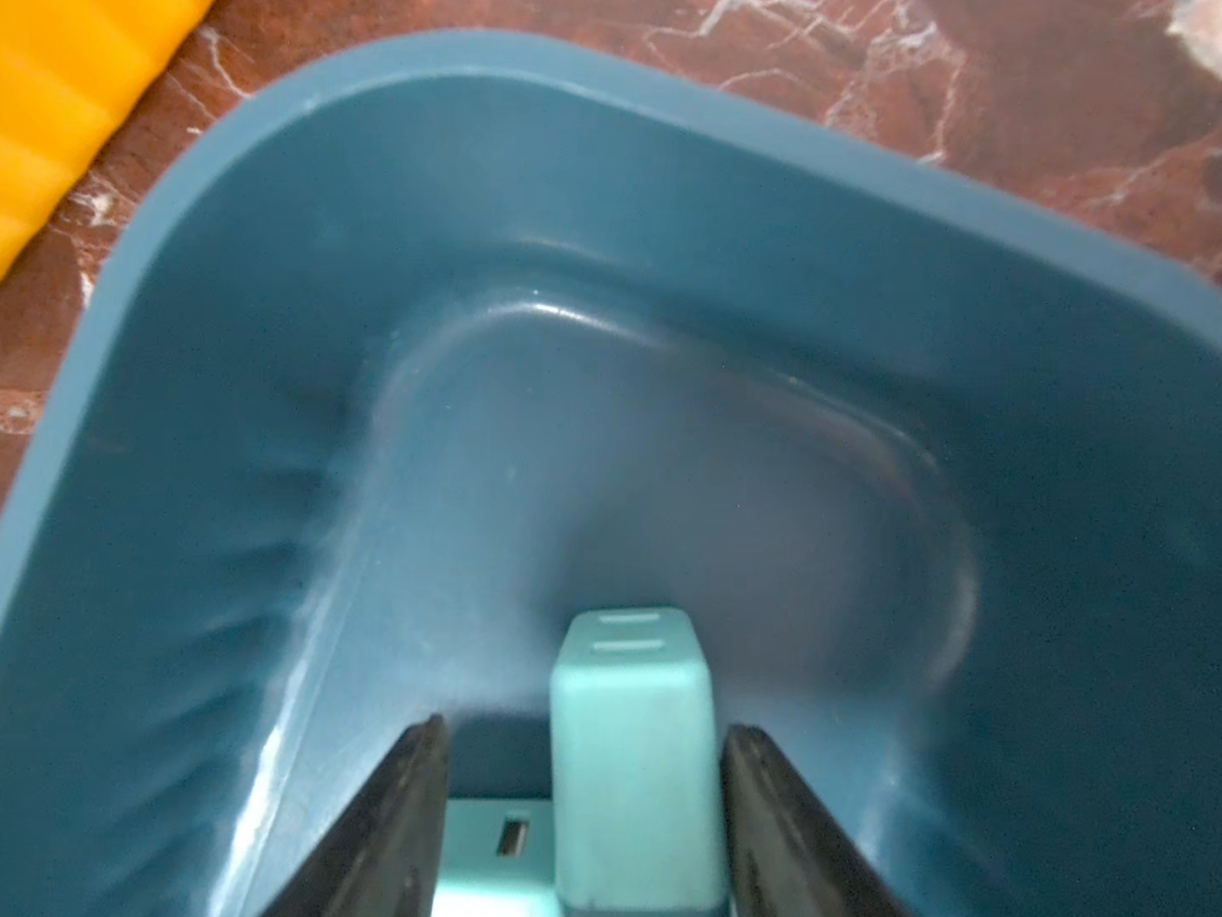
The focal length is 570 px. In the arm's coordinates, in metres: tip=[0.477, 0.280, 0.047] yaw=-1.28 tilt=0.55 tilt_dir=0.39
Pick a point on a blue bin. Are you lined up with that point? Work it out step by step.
Blue bin: at (527, 341)
Spot straight below the gripper: (582, 750)
Gap right in the picture: about -0.015 m
Gap up in the picture: about 0.071 m
Picture right, in the arm's axes = (cos(yaw), sin(yaw)) = (cos(-1.28), sin(-1.28)) = (0.287, -0.958)
Picture up, in the arm's axes = (-sin(yaw), cos(yaw)) = (0.958, 0.287)
Move = gap right * picture right + gap up * picture up = -0.015 * (0.287, -0.958) + 0.071 * (0.958, 0.287) = (0.064, 0.035) m
Goal = tip + move = (0.477, 0.280) + (0.064, 0.035) = (0.541, 0.315) m
Distance to move = sqrt(0.064^2 + 0.035^2) = 0.073 m
Lined up (within 0.02 m)? 0.073 >= 0.02, so no
